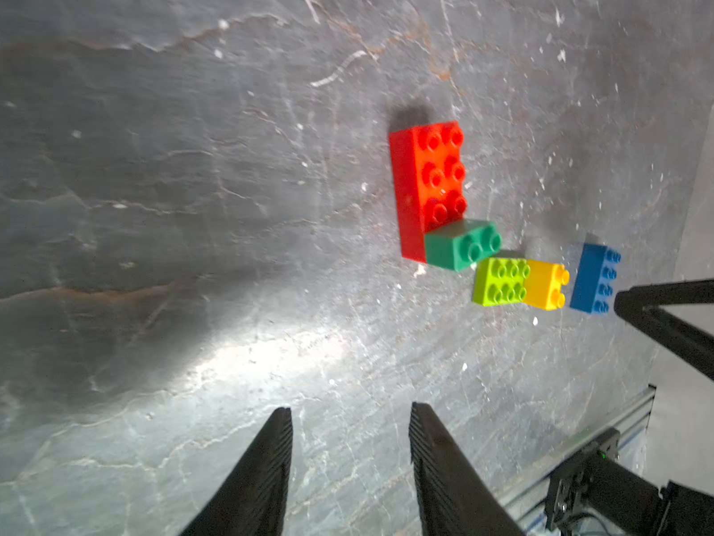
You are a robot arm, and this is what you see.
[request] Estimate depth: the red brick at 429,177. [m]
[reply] 0.142 m
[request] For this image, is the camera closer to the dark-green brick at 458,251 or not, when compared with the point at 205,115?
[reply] no
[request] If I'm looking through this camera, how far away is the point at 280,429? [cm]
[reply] 8.4 cm
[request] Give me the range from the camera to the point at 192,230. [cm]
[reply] 11.1 cm
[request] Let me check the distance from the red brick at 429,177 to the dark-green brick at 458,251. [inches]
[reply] 1.4 in
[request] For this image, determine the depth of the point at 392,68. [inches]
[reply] 5.8 in
